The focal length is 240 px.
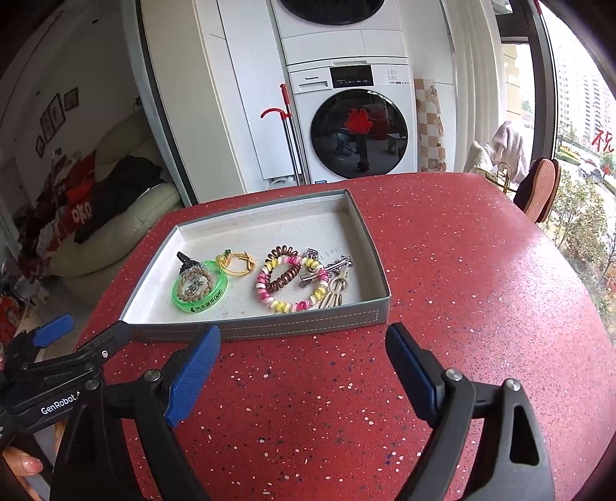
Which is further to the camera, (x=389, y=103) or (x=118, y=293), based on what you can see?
(x=389, y=103)

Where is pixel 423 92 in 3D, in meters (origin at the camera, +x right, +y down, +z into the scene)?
(0.627, -0.883, 0.865)

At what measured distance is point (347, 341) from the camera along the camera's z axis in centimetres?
19.5

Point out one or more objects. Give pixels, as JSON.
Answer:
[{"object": "pink-and-yellow coiled hair tie", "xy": [292, 283]}]

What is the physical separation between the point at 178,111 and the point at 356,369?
42.91 inches

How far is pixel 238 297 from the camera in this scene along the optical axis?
255 mm

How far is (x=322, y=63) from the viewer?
0.804 metres

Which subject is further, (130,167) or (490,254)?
(130,167)

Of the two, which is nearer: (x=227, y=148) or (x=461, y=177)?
(x=461, y=177)

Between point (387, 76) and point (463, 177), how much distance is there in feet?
2.687

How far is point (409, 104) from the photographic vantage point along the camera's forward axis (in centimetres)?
88.6

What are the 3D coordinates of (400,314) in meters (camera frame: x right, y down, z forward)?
(0.092, 0.047, 0.203)

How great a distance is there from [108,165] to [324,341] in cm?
179.1

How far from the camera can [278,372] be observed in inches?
7.26

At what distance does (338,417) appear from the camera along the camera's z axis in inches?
5.75

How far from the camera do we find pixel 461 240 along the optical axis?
0.843 feet

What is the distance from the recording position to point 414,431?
0.123 metres

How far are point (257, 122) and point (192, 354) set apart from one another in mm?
1260
